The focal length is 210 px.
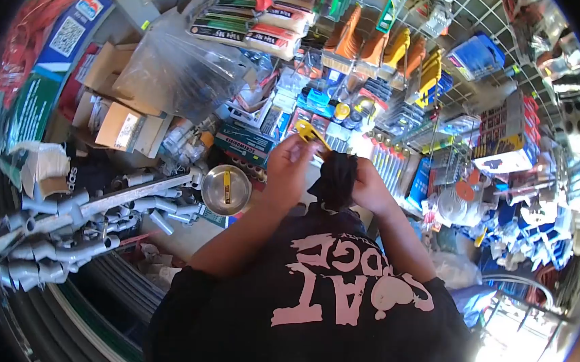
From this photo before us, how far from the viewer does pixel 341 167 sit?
340 mm

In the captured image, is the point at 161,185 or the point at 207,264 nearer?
the point at 207,264

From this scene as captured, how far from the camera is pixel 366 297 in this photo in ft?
0.713

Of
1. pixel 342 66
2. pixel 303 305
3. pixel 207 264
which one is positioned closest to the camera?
pixel 303 305

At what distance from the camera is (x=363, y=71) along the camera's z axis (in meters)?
0.530

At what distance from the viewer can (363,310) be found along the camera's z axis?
0.200m

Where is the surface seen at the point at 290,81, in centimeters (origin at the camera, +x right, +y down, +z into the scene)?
(0.1, -43.2, 83.3)

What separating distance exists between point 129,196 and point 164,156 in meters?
0.484

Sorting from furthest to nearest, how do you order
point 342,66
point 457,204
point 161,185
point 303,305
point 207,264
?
point 457,204, point 161,185, point 342,66, point 207,264, point 303,305

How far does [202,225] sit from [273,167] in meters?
1.507

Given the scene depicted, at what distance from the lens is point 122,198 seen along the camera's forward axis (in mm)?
506

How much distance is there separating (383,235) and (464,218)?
98.0cm

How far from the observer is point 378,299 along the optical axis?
0.213 metres

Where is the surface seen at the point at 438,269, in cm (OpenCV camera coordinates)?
(99.3, 58.8, 104.0)

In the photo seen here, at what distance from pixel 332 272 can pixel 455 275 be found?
4.691 ft

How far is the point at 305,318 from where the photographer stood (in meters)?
0.185

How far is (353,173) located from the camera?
339 mm

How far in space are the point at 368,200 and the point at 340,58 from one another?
0.397m

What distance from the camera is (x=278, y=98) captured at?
104.0 centimetres

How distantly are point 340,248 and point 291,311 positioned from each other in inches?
6.16

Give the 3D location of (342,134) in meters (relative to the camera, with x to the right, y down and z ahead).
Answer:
(0.270, -0.241, 1.047)

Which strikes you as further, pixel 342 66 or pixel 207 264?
pixel 342 66

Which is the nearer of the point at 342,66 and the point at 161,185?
the point at 342,66
